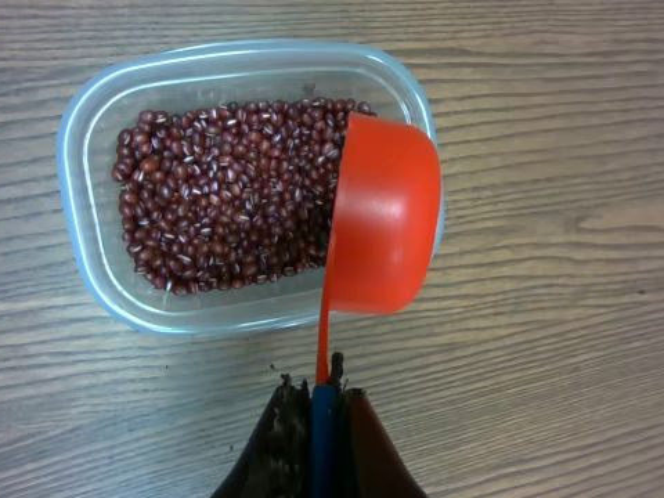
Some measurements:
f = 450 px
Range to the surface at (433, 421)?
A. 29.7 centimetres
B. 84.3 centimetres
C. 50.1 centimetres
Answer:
A
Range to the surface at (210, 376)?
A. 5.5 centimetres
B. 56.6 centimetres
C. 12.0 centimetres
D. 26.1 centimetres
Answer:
D
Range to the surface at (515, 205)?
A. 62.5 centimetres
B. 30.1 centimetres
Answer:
B
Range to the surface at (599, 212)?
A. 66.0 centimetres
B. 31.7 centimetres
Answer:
B
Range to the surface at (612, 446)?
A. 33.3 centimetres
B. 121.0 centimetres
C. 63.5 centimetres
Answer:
A
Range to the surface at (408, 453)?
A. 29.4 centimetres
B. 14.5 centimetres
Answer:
A
